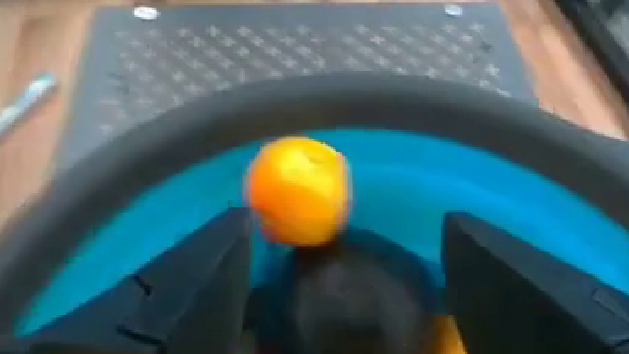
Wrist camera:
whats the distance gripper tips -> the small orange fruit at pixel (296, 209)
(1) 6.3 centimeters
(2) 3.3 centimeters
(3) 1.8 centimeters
2
